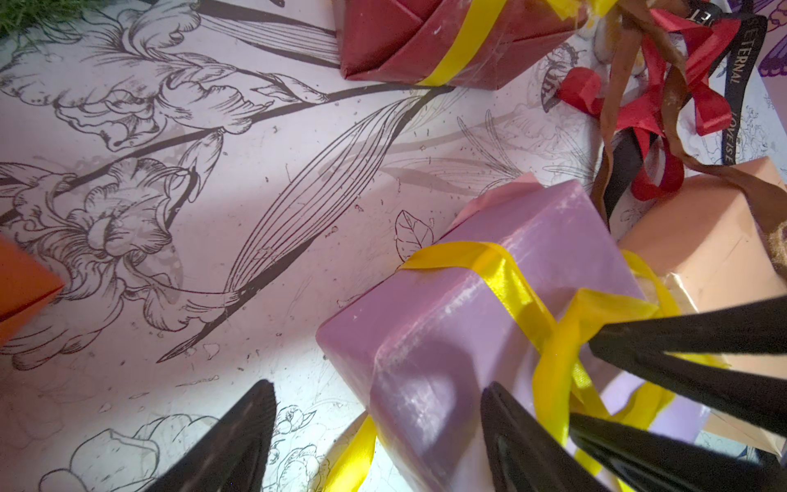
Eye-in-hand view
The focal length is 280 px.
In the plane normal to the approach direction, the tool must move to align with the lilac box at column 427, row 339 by 1.7 cm right and 1.6 cm up.
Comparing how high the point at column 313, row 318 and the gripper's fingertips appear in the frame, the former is higher.
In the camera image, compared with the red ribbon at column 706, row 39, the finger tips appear lower.
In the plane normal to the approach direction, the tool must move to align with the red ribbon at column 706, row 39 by 32.6 cm right and 13.2 cm up.
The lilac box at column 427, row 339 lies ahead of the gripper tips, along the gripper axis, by 0.9 cm.
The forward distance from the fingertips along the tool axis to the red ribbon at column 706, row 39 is 26.7 cm.
